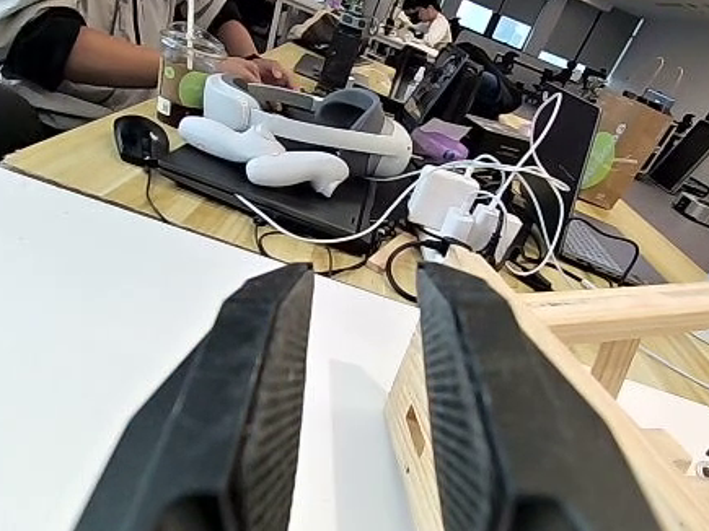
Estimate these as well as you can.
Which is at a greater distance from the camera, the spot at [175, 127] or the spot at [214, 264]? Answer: the spot at [175, 127]
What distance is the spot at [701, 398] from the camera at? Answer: 59.8 centimetres
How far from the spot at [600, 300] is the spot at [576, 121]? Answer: 61.6 centimetres
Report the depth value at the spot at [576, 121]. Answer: 76.6 centimetres
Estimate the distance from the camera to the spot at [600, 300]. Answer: 24.7 centimetres
